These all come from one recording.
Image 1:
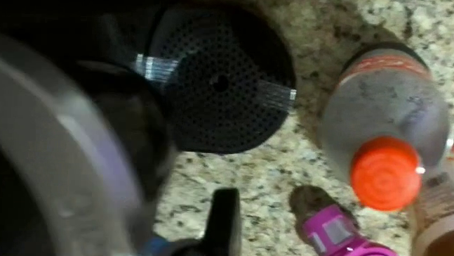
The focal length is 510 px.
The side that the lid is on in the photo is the right.
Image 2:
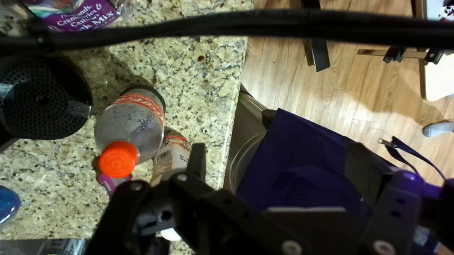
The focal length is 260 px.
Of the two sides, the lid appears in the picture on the left.
